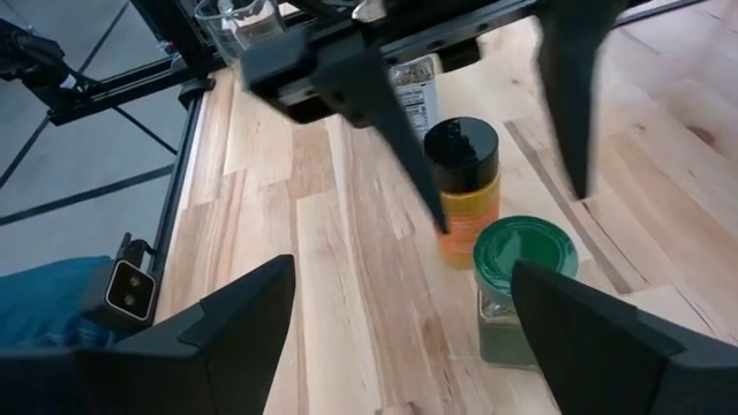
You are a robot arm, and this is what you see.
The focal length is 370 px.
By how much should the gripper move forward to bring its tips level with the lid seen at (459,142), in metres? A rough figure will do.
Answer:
About 0.11 metres.
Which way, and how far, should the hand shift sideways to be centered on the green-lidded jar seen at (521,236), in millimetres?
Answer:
That's 60 millimetres right.
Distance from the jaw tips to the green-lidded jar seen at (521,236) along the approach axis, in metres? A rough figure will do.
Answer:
0.06 metres forward.
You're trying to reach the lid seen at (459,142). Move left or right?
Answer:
It's right for the lid seen at (459,142).
